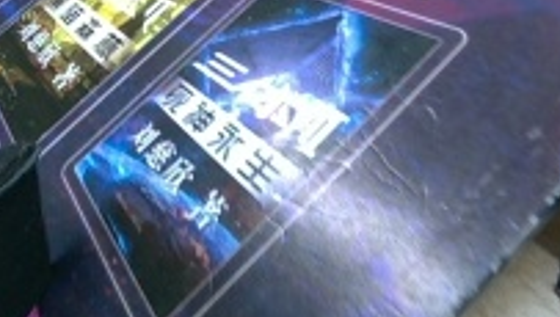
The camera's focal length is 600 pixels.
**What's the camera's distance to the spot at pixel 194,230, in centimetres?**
8.5

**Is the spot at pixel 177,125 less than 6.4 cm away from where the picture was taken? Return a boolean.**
false

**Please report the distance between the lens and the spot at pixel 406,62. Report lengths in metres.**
0.088

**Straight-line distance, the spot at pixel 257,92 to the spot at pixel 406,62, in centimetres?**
2.6

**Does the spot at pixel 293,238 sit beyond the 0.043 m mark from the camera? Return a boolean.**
true

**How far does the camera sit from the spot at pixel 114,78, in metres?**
0.115

